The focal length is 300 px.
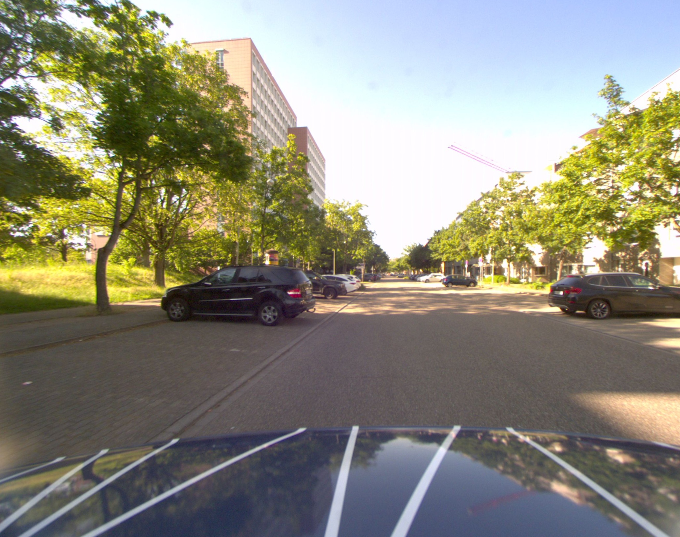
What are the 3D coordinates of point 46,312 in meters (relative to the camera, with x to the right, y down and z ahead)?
(-10.61, 1.62, 11.52)

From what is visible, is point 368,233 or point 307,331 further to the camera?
point 368,233

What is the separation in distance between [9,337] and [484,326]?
12217 mm

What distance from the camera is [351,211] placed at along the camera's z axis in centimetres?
2844

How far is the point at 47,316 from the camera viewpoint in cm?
1049

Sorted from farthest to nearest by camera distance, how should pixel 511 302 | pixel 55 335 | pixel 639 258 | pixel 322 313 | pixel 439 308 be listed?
1. pixel 639 258
2. pixel 511 302
3. pixel 439 308
4. pixel 322 313
5. pixel 55 335

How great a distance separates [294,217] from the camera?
2138 cm

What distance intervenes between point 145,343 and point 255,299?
107 inches

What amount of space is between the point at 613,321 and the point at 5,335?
17.2 m

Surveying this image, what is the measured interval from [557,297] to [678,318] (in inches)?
153

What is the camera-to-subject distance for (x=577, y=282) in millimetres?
9749

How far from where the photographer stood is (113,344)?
22.7 feet

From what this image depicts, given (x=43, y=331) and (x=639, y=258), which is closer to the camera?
(x=43, y=331)

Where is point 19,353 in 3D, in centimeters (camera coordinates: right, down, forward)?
(-591, 158, 588)

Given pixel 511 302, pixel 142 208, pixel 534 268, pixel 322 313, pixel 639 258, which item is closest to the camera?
pixel 322 313

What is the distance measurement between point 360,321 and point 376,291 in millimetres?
17852

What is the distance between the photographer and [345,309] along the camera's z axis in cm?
1408

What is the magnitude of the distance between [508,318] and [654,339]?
397cm

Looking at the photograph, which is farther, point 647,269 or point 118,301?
point 647,269

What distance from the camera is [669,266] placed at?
18643 mm

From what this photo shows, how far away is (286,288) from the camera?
859cm

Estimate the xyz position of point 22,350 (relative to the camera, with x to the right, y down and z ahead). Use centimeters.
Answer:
(-609, 158, 611)

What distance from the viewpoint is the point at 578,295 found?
943 cm
